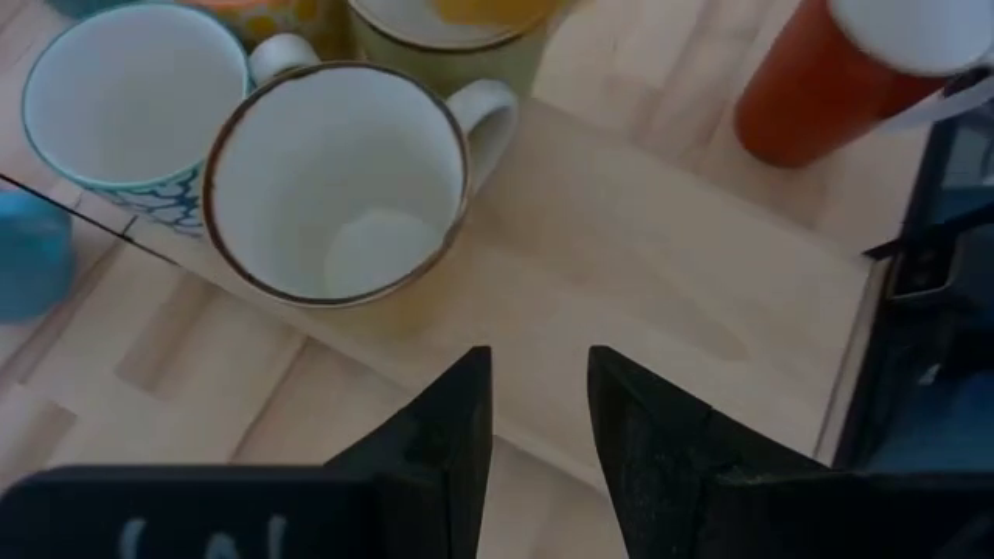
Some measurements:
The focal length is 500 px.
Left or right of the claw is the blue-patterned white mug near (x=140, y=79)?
From what I can see, left.
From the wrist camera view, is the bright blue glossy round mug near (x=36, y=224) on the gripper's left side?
Yes
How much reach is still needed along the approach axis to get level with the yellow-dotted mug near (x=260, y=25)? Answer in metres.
Roughly 0.141 m ahead of the tips.
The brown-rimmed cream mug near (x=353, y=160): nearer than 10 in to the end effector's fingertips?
Yes
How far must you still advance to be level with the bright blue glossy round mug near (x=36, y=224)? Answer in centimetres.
About 17.0 cm, forward only.
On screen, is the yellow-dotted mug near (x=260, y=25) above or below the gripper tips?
The yellow-dotted mug near (x=260, y=25) appears above the gripper tips in the 2D image.
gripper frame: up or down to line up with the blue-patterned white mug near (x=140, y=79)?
Move the gripper up.
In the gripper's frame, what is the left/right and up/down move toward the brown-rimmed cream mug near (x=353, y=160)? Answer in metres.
Move the gripper 0.077 m left and 0.031 m up.
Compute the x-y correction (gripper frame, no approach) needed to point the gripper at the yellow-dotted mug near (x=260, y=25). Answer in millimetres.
The alignment correction needed for the yellow-dotted mug near (x=260, y=25) in gripper coordinates is 113 mm left and 87 mm up.
